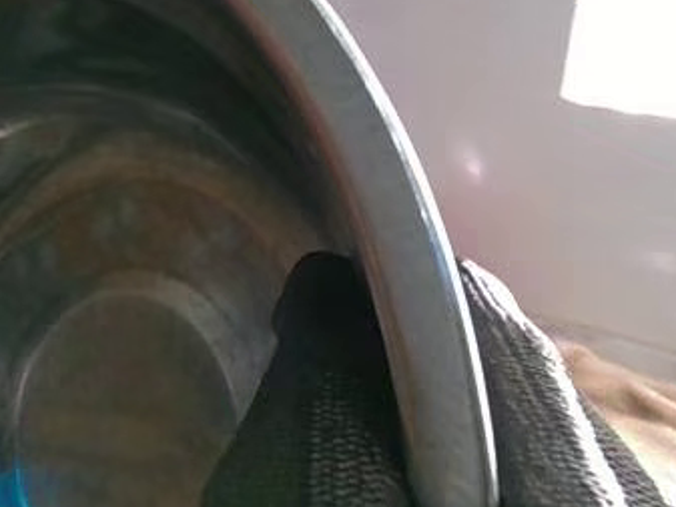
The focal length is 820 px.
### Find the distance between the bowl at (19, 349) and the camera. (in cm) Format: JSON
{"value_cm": 14.2}

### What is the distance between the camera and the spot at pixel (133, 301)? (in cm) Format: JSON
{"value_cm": 13.2}

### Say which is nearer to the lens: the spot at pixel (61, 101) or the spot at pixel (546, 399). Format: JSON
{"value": "spot at pixel (546, 399)"}

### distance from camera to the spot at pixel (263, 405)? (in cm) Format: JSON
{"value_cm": 6.6}

